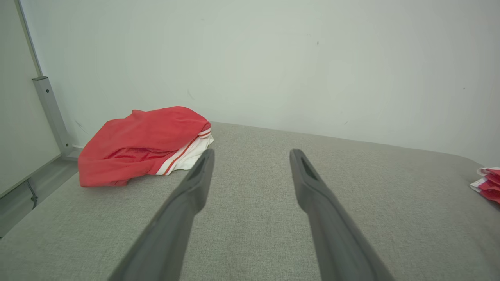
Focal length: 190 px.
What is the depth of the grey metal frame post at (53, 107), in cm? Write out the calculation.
True size ≈ 32.3 cm
Edges: (41, 76), (74, 160)
Size in the image = √((74 − 41)² + (160 − 76)²) = 90 px
Distance from the camera = focal length × true size / size in the image = 190 × 32.3 / 90 = 68.2 cm
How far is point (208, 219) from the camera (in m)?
0.243
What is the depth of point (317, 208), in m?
0.070
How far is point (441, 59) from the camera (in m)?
0.566
